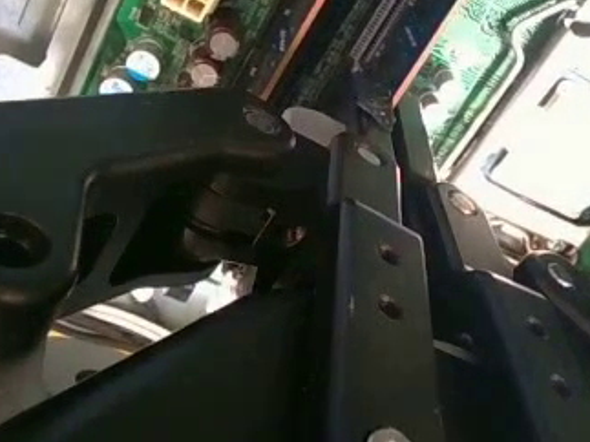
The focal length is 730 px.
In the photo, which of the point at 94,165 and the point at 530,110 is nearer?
the point at 94,165

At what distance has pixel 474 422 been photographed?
3.21 inches

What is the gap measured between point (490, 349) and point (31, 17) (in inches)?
5.91

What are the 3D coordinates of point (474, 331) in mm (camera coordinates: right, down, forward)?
(23, 14, 94)

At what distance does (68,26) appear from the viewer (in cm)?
18.3

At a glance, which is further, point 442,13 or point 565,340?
point 442,13

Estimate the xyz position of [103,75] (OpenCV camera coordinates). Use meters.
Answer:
(-0.046, -0.035, 0.173)

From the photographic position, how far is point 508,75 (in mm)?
176

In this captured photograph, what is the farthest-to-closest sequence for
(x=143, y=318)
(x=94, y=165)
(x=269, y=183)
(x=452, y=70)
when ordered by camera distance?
1. (x=143, y=318)
2. (x=452, y=70)
3. (x=269, y=183)
4. (x=94, y=165)

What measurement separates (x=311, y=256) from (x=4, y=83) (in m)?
0.12

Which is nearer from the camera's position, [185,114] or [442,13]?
[185,114]

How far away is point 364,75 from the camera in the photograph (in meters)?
0.15

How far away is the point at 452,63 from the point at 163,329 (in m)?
0.12

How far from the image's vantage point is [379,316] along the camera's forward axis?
0.08 metres

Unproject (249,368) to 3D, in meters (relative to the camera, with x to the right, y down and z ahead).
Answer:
(-0.005, 0.015, 0.077)

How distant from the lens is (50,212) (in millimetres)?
77

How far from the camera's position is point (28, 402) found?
70 mm

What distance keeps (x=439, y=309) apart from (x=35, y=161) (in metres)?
0.06

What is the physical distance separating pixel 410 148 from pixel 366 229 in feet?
0.15

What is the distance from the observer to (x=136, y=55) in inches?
6.55

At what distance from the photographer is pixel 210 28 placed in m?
0.16

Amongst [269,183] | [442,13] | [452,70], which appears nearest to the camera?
[269,183]

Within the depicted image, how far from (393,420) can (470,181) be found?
13.1 centimetres
